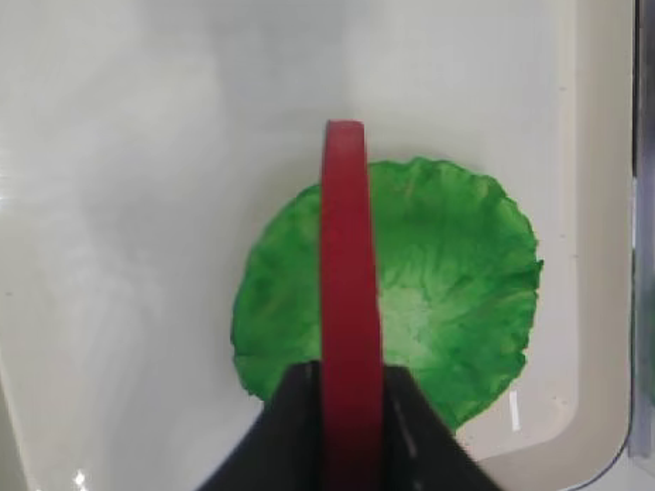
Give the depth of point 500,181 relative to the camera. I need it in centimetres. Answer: 28
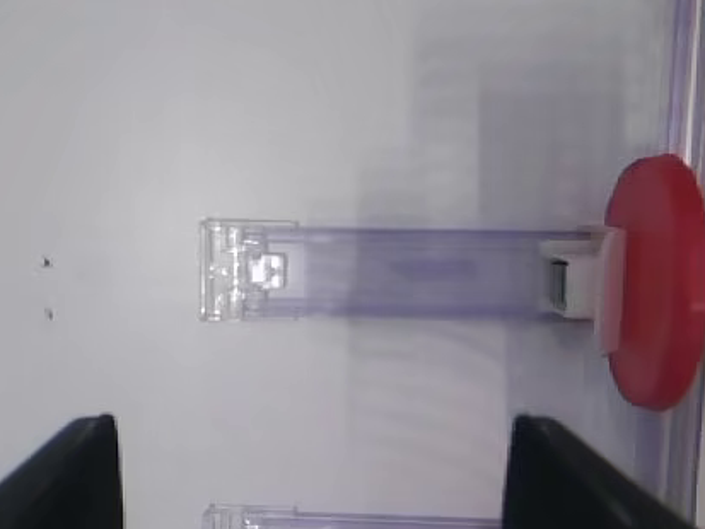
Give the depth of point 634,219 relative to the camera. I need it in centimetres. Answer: 27
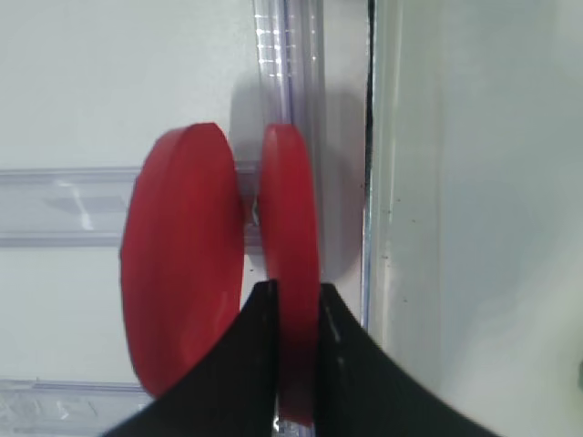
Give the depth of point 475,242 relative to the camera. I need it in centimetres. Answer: 17
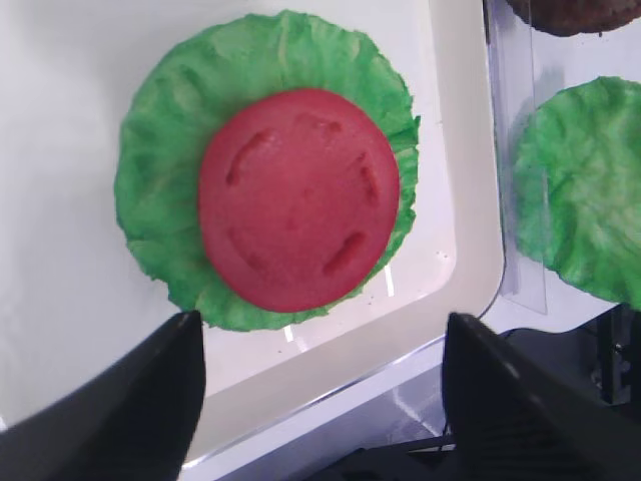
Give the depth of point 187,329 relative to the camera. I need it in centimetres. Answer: 11
